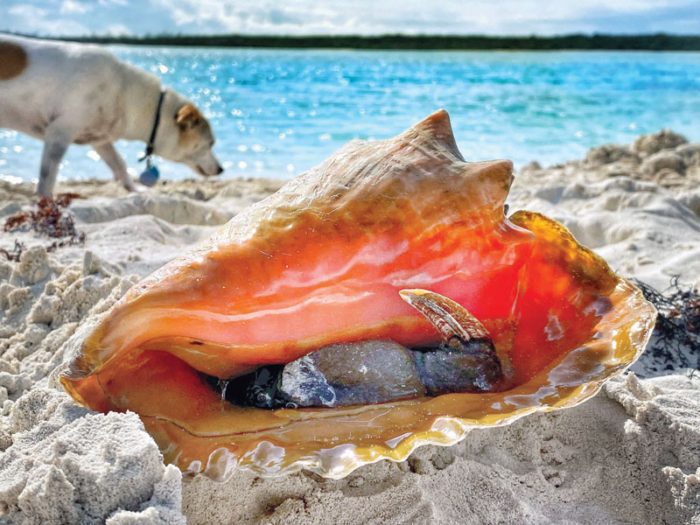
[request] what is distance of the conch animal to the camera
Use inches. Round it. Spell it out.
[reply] twelve inches
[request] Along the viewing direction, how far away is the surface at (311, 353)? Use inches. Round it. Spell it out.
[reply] twelve inches
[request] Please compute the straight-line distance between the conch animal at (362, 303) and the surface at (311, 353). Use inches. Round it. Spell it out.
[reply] one inch
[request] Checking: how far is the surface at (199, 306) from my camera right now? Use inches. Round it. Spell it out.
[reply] eleven inches
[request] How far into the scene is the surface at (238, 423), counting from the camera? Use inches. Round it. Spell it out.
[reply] eleven inches
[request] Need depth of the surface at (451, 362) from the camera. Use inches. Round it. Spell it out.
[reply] twelve inches
